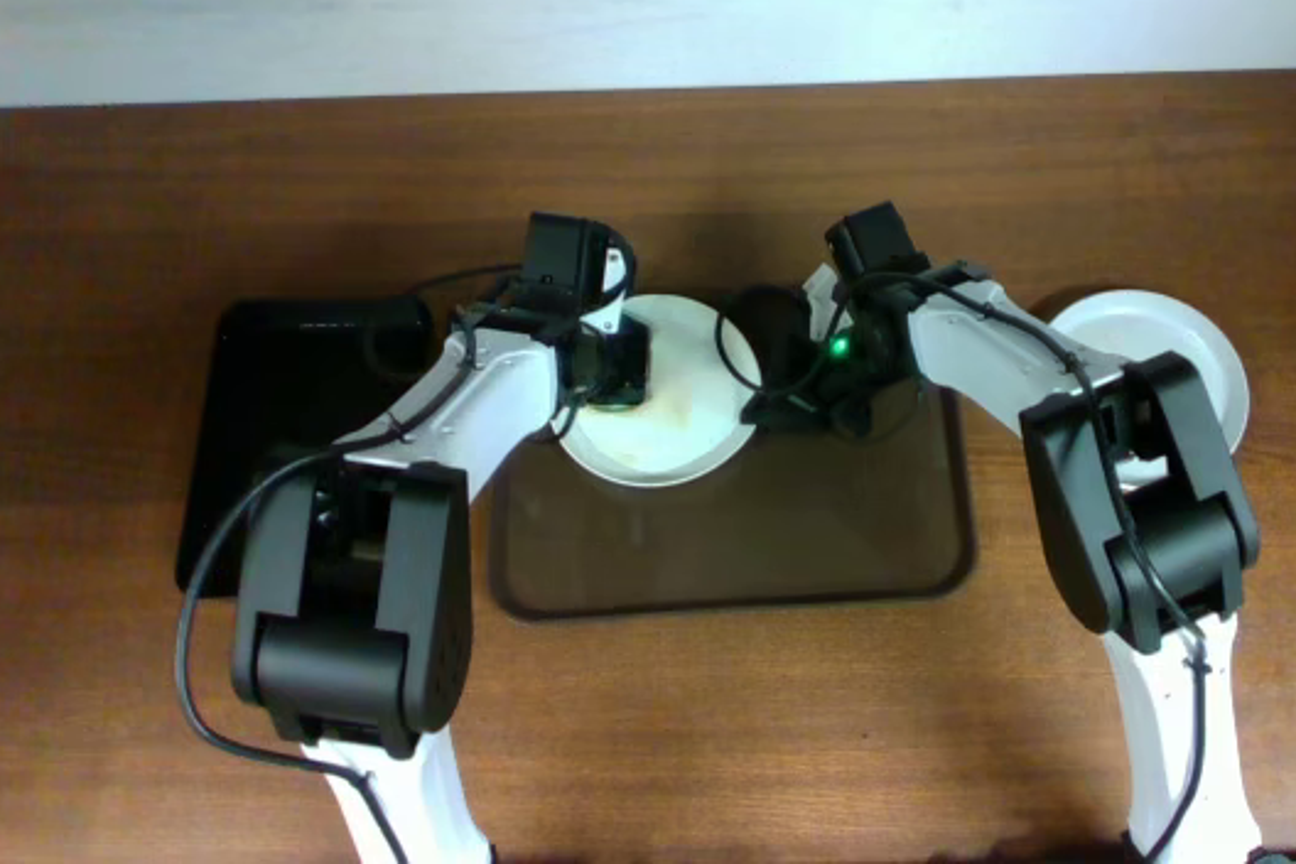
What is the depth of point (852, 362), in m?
0.86
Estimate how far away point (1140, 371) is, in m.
0.58
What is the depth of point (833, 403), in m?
0.89
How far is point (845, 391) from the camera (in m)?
0.87
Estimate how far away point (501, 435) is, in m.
0.63
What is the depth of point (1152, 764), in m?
0.65
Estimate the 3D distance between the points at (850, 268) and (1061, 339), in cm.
24.4
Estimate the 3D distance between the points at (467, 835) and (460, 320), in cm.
31.0
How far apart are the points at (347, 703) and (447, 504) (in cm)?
10.2
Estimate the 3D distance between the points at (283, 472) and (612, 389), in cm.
38.9
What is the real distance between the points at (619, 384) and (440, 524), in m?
0.39
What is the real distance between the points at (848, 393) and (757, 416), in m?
0.11
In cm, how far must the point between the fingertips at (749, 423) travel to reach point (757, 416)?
1.5
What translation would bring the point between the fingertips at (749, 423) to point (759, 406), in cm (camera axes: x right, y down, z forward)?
0.9, -1.5, -1.2
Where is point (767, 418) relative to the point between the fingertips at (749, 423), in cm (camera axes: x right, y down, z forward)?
1.5, -0.4, -3.2
